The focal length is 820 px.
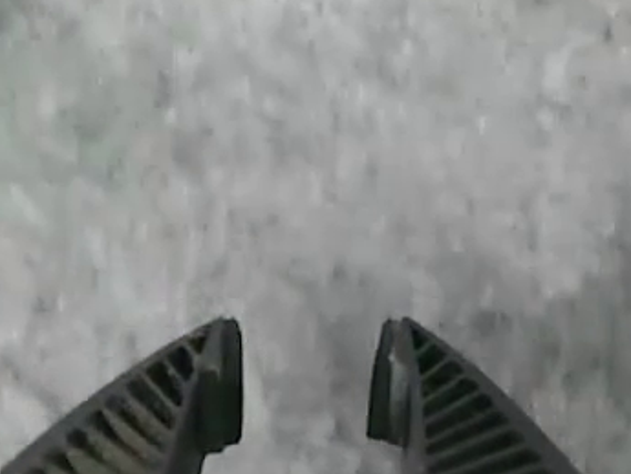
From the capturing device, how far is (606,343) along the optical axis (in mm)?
154

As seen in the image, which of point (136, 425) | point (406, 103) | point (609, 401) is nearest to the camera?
point (136, 425)

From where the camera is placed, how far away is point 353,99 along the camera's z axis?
0.173 meters

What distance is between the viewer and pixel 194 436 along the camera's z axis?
0.370 feet

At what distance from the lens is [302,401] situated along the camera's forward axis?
156mm

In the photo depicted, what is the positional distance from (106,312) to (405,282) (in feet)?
0.195

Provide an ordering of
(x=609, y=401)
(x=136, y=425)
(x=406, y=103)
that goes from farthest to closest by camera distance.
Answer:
1. (x=406, y=103)
2. (x=609, y=401)
3. (x=136, y=425)

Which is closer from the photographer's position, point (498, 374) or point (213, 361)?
point (213, 361)

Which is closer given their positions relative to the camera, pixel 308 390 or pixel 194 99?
pixel 308 390

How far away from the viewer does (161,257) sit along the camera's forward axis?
0.167 metres

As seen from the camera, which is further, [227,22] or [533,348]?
[227,22]

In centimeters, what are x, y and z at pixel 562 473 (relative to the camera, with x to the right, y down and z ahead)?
(2.8, 2.7, 9.6)

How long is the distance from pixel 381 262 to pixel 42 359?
2.72 inches

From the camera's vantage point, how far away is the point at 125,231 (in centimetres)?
16.9

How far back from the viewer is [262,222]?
167mm

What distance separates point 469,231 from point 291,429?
51 millimetres

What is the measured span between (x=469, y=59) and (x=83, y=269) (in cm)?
9.1

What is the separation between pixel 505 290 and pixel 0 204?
10.5 centimetres

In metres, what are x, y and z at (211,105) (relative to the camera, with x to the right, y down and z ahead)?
(-0.022, -0.028, 0.176)

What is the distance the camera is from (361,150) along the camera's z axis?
0.170 metres

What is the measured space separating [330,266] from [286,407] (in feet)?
0.093

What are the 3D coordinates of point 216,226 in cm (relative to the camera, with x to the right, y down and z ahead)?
(-2.0, -0.2, 16.8)

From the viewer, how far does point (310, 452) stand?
15.3cm
